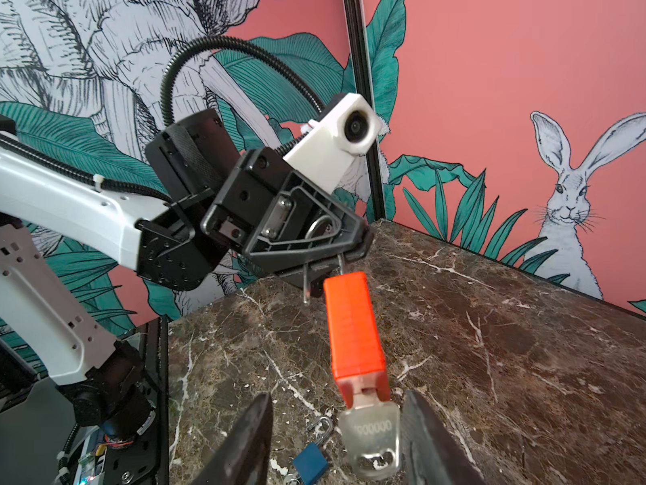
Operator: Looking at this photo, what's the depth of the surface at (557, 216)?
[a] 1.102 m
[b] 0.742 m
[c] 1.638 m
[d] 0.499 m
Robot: d
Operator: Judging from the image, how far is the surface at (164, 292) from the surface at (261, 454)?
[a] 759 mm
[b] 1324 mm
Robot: a
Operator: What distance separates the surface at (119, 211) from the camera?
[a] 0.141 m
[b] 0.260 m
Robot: b
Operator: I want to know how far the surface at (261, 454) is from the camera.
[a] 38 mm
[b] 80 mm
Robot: b
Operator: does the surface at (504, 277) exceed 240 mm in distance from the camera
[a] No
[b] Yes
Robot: b
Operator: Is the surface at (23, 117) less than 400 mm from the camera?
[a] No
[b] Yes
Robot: a
